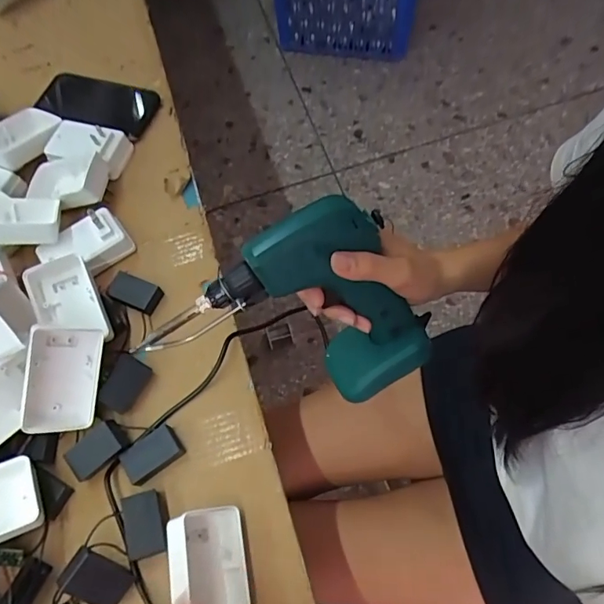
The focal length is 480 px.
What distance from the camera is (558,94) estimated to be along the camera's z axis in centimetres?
138.2

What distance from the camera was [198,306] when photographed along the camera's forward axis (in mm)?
338

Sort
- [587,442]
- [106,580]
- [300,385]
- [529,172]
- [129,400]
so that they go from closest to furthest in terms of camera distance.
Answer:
[587,442], [106,580], [129,400], [300,385], [529,172]

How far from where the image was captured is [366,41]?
4.326 feet

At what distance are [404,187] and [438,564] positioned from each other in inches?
41.74

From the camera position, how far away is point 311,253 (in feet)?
1.084

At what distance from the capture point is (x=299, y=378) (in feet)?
3.907

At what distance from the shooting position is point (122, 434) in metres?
0.431

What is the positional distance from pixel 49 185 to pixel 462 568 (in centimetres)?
62.6

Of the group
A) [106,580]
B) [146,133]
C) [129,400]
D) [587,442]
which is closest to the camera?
[587,442]

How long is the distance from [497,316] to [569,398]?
64 millimetres

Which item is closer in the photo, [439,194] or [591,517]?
[591,517]

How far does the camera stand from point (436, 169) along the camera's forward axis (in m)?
1.374

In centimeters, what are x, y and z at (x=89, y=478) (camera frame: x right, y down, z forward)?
(-18.4, 15.3, 41.6)

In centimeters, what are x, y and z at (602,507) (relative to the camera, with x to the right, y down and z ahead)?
(17.0, 11.6, 27.0)

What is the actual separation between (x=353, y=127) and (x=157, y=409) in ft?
3.843

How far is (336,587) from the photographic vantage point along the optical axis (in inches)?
20.17

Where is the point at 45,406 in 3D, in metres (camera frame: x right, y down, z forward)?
(-0.224, 0.091, 0.419)

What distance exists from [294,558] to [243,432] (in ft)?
0.359

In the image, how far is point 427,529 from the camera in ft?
1.731

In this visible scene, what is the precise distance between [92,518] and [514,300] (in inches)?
14.97

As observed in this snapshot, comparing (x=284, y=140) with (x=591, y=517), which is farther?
(x=284, y=140)

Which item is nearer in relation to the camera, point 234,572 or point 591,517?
point 591,517
